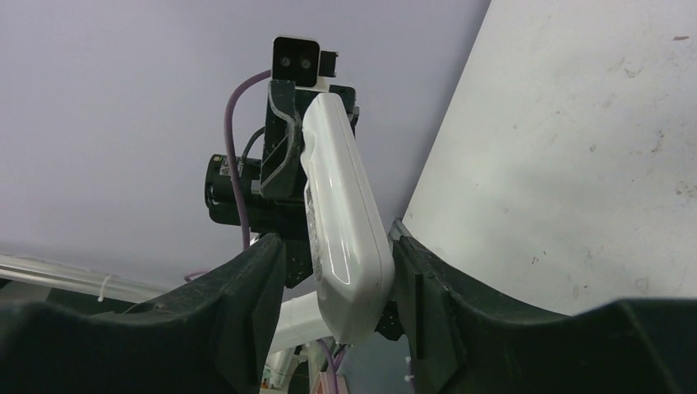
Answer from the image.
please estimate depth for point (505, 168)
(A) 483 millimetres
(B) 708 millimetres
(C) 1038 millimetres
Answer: (A)
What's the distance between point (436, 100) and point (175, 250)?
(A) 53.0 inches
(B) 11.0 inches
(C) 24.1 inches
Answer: (C)
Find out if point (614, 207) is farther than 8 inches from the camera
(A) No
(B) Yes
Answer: (B)
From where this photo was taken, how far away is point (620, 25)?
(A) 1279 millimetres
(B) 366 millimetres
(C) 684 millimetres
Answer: (B)
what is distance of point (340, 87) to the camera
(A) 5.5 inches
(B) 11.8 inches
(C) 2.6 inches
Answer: (B)
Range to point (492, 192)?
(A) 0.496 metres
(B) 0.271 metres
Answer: (A)
